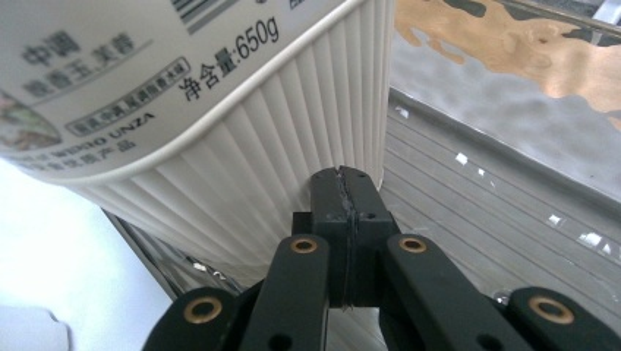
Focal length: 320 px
Which is the more distant of pixel (109, 218) and pixel (400, 217)?
1. pixel (109, 218) 2. pixel (400, 217)
Answer: 1
Estimate the distance from the camera to pixel (27, 221).
1. 0.45 meters 2. 0.20 meters 3. 0.30 meters 4. 0.69 meters
Answer: 2
What is the Euclidean distance between pixel (27, 221) and pixel (109, 218)?
1. 0.06 meters 2. 0.02 meters 3. 0.03 meters
Answer: 1
Estimate the distance from the camera to pixel (85, 233).
1. 0.19 meters 2. 0.11 meters
Answer: 1
Quick one: depth of pixel (579, 287)?
1. 0.13 meters 2. 0.31 meters 3. 0.20 meters
Answer: 1
